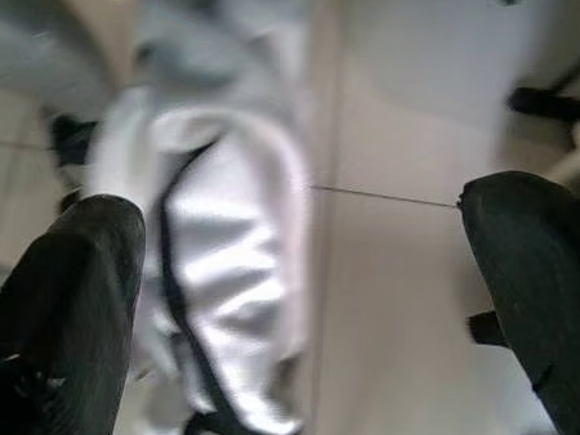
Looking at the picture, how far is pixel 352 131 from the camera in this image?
94.9 centimetres

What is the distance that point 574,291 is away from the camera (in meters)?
0.069

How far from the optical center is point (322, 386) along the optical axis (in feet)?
2.801

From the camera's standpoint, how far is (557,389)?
75mm

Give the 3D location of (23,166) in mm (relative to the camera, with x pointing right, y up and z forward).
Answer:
(-474, 91, 914)

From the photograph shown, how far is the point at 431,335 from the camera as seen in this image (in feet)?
2.918

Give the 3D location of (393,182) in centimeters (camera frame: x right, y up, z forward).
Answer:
(18.8, 6.4, 93.9)

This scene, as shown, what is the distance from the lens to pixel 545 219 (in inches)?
3.04

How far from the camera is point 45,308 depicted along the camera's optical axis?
62mm

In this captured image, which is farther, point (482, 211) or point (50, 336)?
point (482, 211)

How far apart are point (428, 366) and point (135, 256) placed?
0.861m

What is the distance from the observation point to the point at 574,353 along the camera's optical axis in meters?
0.071

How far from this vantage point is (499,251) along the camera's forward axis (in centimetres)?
8.9

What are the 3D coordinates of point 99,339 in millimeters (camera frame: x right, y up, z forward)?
(-27, -17, 72)

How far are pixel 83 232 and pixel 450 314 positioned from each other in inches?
35.29

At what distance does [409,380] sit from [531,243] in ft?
2.787

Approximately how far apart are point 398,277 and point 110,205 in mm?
859

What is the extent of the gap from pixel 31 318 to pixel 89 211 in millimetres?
29
